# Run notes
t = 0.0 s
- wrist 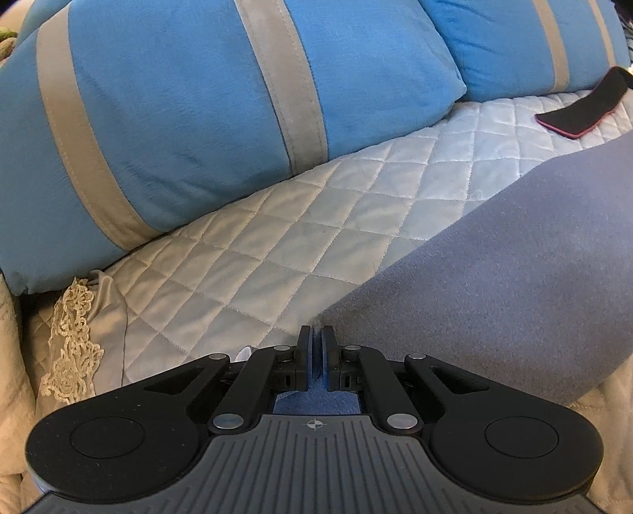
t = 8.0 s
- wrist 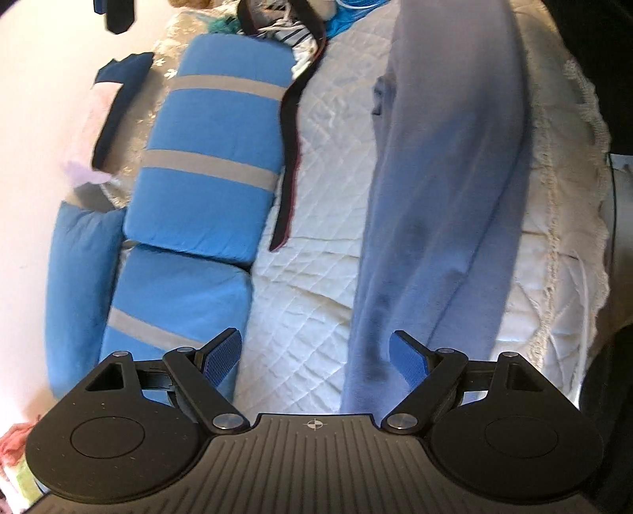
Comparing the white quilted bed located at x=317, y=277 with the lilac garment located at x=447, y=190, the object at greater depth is the white quilted bed.
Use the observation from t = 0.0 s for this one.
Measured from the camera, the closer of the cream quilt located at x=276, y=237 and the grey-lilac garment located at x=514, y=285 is the grey-lilac garment.
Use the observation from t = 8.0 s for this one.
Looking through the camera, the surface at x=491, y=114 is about 0.213 metres away.
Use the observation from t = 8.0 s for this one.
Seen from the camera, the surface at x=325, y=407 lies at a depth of 0.357 metres.
